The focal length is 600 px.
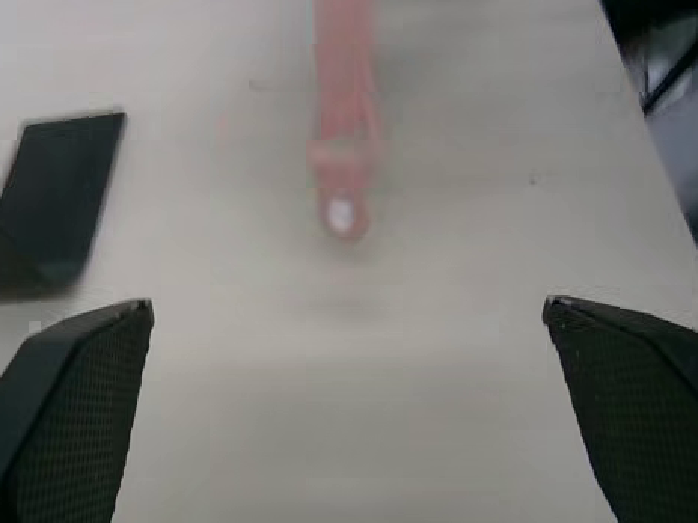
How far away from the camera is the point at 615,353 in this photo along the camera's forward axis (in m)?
0.085

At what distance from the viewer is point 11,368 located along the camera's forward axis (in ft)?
0.216

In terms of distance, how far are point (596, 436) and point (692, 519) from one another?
21 millimetres

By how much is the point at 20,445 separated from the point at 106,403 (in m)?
0.022

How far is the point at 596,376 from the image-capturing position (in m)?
0.091

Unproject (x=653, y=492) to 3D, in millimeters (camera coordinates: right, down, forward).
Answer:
(38, 29, 77)

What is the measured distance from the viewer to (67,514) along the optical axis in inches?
2.58

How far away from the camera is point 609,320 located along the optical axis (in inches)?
3.46

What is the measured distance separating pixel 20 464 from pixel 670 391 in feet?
0.236

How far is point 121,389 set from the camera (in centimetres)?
8.6

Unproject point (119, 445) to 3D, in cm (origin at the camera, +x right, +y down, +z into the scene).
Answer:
(-3.3, 2.7, 8.4)

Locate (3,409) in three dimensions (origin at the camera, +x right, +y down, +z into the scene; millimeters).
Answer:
(-36, 16, 60)

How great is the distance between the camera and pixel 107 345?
79 mm

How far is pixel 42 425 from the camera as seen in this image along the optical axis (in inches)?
2.36

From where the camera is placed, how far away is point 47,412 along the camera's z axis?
0.200 ft
